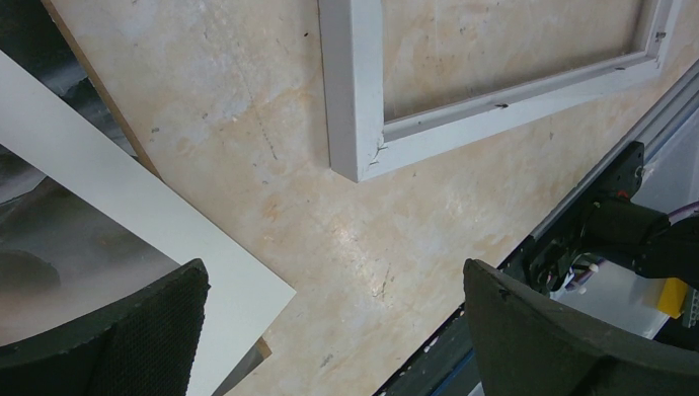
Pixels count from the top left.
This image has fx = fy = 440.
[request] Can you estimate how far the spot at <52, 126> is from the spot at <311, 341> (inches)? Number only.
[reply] 7.8
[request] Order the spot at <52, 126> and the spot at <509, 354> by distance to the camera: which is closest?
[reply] spot at <509, 354>
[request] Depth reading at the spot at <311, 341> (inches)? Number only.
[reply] 11.3
